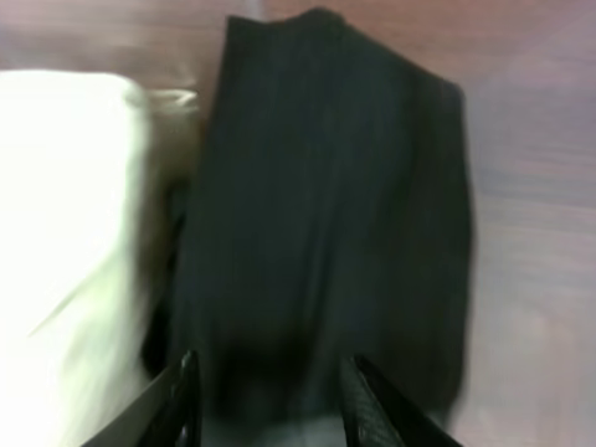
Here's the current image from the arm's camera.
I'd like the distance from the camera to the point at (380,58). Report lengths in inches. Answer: 7.3 inches
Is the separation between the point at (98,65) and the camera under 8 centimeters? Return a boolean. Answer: False
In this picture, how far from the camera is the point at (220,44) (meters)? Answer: 0.188 meters
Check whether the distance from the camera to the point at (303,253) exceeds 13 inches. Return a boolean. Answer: False
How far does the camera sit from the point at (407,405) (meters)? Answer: 0.067 meters
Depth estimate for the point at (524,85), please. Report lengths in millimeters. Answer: 196 millimeters
